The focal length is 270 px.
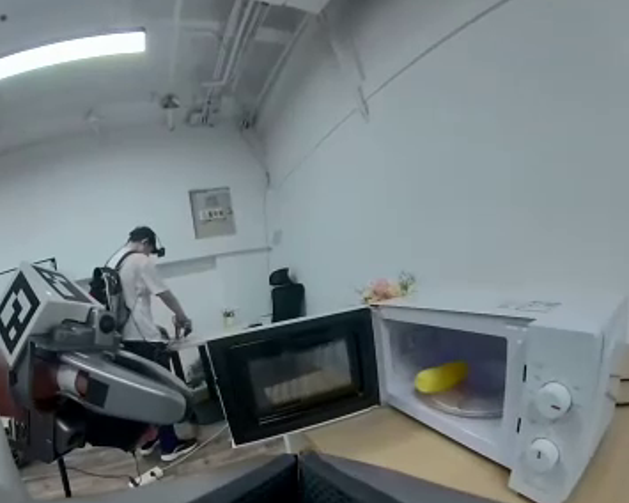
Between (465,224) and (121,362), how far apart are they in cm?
135.6

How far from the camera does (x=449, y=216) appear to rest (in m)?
1.278

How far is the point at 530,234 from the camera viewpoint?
92.8cm

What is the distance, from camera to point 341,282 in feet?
7.110

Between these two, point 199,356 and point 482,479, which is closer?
point 482,479

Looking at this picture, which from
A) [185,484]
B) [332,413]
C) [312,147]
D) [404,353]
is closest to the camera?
[185,484]

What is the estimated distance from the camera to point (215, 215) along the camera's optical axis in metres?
3.074

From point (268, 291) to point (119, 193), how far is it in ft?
6.719

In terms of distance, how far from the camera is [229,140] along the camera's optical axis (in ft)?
10.738

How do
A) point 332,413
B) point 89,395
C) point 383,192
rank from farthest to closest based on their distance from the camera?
point 383,192 > point 332,413 > point 89,395

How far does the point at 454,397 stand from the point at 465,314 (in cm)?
22.6

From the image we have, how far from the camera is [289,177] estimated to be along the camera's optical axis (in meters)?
2.793

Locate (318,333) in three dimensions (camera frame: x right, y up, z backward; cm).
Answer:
(0.8, -16.7, -52.7)

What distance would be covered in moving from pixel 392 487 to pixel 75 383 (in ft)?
0.714

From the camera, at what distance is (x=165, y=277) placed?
8.906ft

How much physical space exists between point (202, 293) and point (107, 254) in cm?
112.9

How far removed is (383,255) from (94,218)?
2.851m

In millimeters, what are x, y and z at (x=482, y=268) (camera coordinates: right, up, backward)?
(760, -45, -1122)

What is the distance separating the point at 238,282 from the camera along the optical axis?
10.194 feet

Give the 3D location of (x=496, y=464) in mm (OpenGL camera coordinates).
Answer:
(306, -319, -294)

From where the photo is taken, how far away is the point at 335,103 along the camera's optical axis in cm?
201.9

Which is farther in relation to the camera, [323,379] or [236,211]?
[236,211]

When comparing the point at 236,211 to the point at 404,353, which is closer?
the point at 404,353
